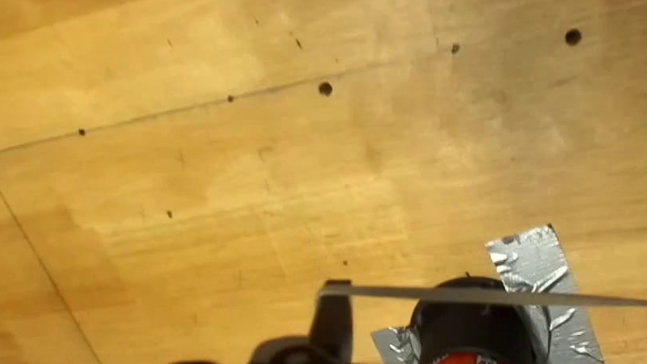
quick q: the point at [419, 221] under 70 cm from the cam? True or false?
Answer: True
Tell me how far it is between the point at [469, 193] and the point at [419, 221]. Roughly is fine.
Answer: 4 cm
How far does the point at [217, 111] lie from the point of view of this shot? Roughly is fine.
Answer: 43 cm
